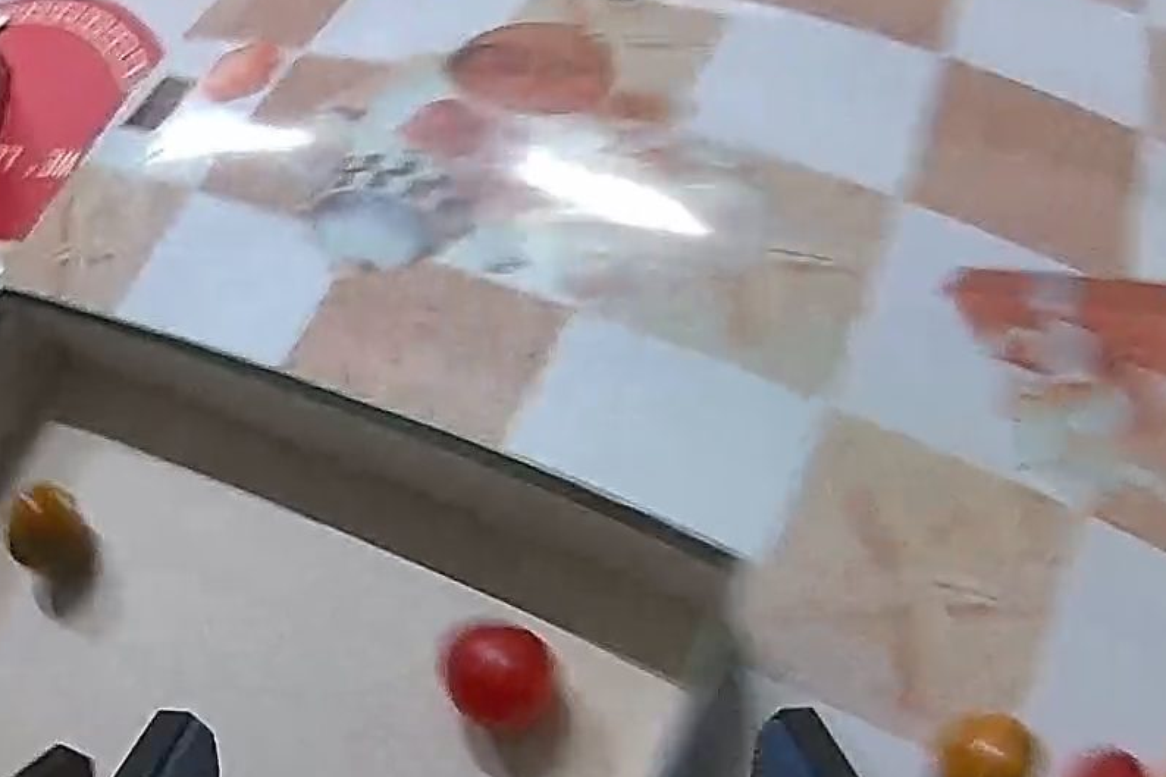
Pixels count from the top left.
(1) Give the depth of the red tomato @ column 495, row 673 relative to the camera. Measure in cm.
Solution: 17.2 cm
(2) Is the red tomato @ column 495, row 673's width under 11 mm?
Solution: no
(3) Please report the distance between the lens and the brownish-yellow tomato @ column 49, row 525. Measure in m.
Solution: 0.214 m
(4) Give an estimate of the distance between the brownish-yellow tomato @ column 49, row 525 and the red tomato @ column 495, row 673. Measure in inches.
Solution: 4.9 in
